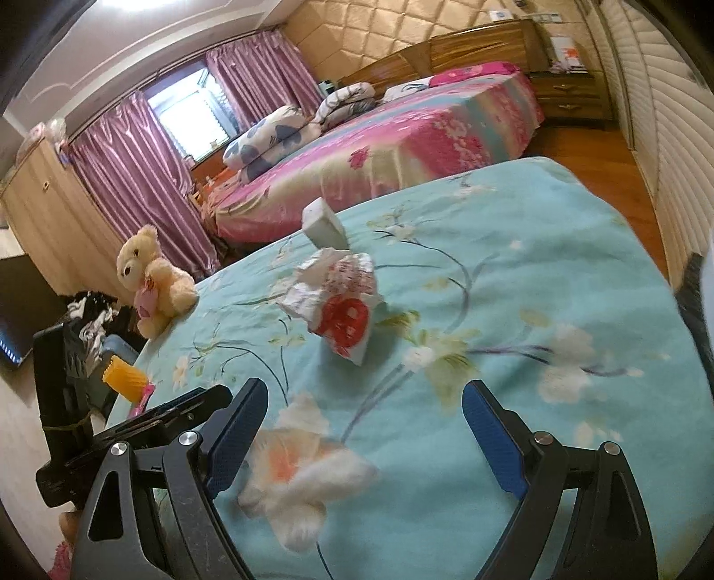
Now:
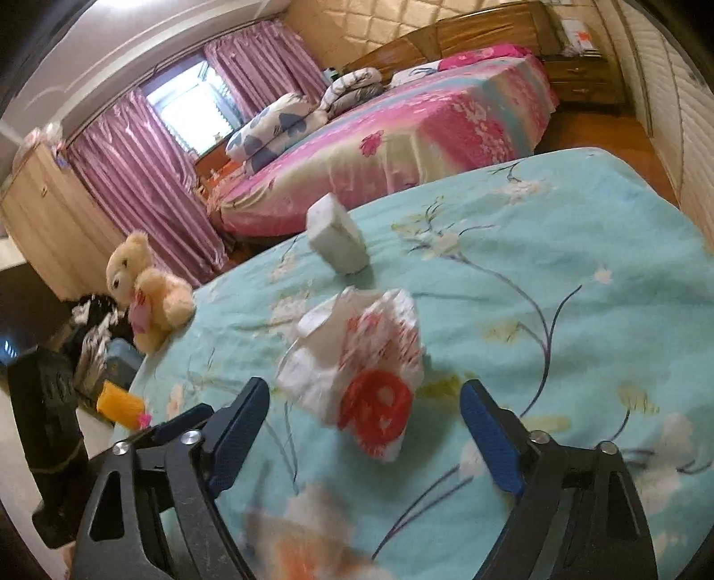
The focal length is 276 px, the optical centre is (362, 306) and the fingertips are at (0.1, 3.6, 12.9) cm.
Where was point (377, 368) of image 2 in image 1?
[346, 297]
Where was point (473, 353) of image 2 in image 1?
[414, 298]
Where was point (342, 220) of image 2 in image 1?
[330, 216]
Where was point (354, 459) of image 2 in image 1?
[330, 371]
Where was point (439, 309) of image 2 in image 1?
[394, 273]
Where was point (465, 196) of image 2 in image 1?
[425, 199]
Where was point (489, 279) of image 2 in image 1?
[432, 253]
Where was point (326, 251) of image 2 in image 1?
[316, 238]
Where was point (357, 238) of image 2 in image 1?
[341, 230]
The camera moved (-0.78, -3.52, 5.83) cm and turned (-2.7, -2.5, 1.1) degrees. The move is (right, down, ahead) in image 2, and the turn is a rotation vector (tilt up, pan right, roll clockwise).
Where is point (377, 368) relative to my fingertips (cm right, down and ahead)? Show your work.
Same point in image 1: (346, 297)
Lens distortion: small
Without the rotation = (346, 297) rotated by (2.7, 2.5, -1.1) degrees = (358, 284)
Disparity in y = 284 - 368 = -84 px
Pixels from centre = 284 - 306 = -22 px
Depth = (focal length * move down - pixels from centre * move ahead) / disparity = (276 * (-3.52) - (-22) * 5.83) / (-84) = (-971.52 - (-128.26)) / (-84) = -843.26 / (-84) = 10.0 cm
Right of the camera = (x - centre x) * depth / focal length = (377 - 362) * 10.0 / 276 = 0.5 cm
Down from the camera = (y - centre y) * depth / focal length = (368 - 306) * 10.0 / 276 = 2.2 cm
Offset = (right, down, depth) - fingertips = (0.5, 2.2, 10.0) - (0.1, 3.6, 12.9) = (0.4, -1.4, -2.9) cm
Would the fingertips close on that exact spot? no
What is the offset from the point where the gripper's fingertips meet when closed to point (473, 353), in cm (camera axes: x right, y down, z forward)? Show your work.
Same point in image 1: (414, 298)
Lens distortion: small
Without the rotation = (414, 298) rotated by (2.7, 2.5, -1.1) degrees = (426, 284)
Disparity in y = 284 - 353 = -69 px
Pixels from centre = 284 - 306 = -22 px
Depth = (focal length * move down - pixels from centre * move ahead) / disparity = (276 * (-3.52) - (-22) * 5.83) / (-69) = (-971.52 - (-128.26)) / (-69) = -843.26 / (-69) = 12.2 cm
Right of the camera ~ 5.3 cm
Down from the camera ~ 2.2 cm
Offset = (right, down, depth) - fingertips = (5.3, 2.2, 12.2) - (0.1, 3.6, 12.9) = (5.2, -1.4, -0.7) cm
Would the fingertips close on that exact spot? no
